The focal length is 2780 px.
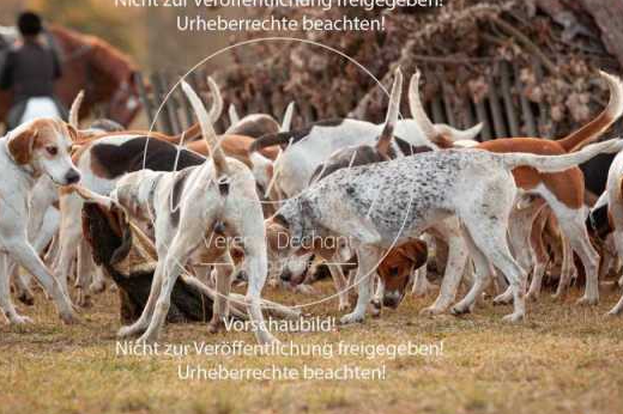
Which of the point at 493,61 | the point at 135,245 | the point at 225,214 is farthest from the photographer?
the point at 493,61

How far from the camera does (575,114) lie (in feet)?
72.2

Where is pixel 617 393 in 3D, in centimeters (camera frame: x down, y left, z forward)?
(71, -117, 1066)

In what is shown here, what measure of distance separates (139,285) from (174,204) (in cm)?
125

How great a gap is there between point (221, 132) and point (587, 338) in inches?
576

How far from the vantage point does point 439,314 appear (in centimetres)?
1568

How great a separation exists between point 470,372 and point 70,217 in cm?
644

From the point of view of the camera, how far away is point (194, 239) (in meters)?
13.4

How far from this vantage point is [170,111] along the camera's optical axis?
31.3 m

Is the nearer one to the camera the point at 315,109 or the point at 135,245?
the point at 135,245

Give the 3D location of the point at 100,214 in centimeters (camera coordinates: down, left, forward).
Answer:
(4, 120, 1575)

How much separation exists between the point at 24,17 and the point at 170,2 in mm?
5383

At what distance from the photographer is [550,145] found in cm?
1678

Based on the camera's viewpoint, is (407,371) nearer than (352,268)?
Yes

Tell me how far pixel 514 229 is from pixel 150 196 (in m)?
3.29

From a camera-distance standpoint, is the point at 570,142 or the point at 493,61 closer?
the point at 570,142

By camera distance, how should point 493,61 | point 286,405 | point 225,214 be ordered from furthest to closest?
1. point 493,61
2. point 225,214
3. point 286,405

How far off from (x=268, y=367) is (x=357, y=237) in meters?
2.81

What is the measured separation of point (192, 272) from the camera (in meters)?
15.5

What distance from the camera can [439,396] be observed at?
1072cm

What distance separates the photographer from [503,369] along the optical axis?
11807 mm

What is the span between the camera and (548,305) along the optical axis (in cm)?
1646

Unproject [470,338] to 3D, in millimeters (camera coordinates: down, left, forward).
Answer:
(650, -786, 13791)
